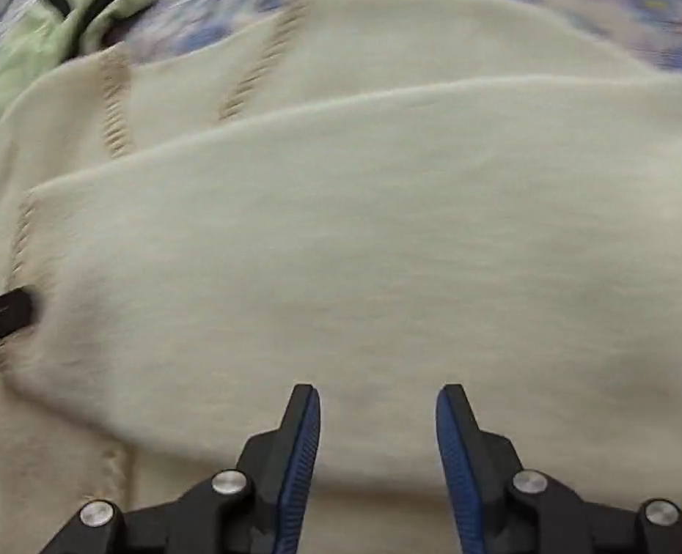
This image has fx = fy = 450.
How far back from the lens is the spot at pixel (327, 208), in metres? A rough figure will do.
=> About 0.19 metres.
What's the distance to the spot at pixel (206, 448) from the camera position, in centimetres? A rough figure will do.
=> Its depth is about 17 centimetres.
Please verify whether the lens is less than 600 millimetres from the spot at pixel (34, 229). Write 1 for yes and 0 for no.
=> 1
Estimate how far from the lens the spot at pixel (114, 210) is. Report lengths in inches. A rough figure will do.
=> Close to 9 inches.
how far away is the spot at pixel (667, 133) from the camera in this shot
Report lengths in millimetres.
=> About 160 millimetres from the camera.
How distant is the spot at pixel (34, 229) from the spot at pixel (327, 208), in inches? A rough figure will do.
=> My estimate is 8 inches.
